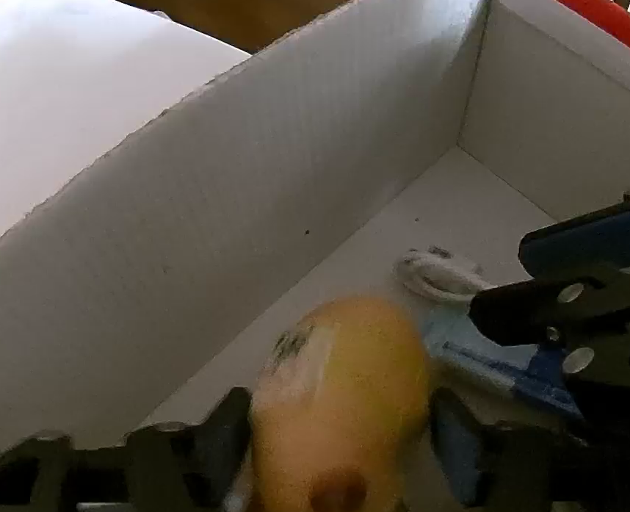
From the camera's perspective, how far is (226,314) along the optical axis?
0.571 ft

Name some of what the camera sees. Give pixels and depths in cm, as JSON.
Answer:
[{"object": "yellow bread-shaped toy", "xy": [341, 405], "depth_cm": 11.1}]

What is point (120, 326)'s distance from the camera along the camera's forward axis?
13.7 centimetres

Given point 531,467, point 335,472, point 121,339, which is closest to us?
point 531,467

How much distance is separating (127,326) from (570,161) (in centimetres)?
15.7

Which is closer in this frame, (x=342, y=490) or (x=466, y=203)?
(x=342, y=490)

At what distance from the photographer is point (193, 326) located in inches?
6.42

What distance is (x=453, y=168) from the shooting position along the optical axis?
0.220 m

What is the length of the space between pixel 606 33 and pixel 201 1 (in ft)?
5.098

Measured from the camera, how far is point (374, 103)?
160mm

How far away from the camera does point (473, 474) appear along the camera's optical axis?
91 millimetres

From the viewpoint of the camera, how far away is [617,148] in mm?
162

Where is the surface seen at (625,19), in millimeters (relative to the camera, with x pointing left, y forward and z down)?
(-89, 131, -70)

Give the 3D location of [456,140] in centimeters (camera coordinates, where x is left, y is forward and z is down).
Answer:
(-5.8, 22.1, -4.8)

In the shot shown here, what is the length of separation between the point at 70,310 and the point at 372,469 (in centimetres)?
7.7

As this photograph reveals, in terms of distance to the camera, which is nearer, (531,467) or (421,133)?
(531,467)

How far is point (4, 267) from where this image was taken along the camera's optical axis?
98 millimetres

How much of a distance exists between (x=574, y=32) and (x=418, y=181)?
89 mm
